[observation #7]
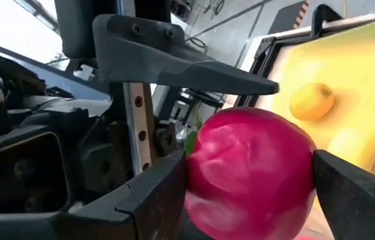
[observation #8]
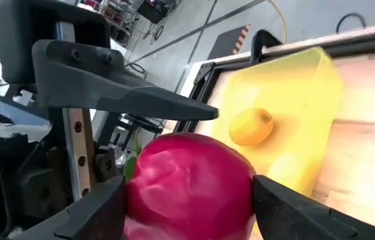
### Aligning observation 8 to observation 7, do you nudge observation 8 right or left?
Right.

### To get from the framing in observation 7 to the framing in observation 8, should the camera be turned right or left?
Right.

